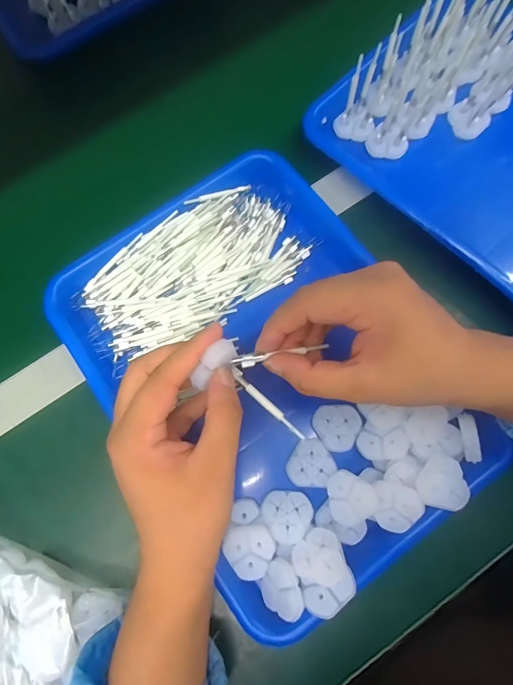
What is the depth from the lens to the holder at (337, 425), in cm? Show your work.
Edge pixels: (312, 424), (362, 424)
Actual size across the view ≈ 4.0 cm
Size in pixels = 362 - 312 = 50 px
Focal length ≈ 390 px
Depth = focal length × actual size / size in pixels = 390 × 4.0 / 50 = 31.2 cm
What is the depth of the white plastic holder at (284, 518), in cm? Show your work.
Edge pixels: (287, 491), (287, 545)
Actual size across the view ≈ 4.1 cm
Size in pixels = 545 - 491 = 54 px
Depth = focal length × actual size / size in pixels = 390 × 4.1 / 54 = 29.6 cm
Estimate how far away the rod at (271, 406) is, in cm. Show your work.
Edge pixels: (232, 369), (303, 440)
Actual size across the view ≈ 6.3 cm
Size in pixels = √((303 - 232)² + (440 - 369)²) = 100 px
Depth = focal length × actual size / size in pixels = 390 × 6.3 / 100 = 24.6 cm
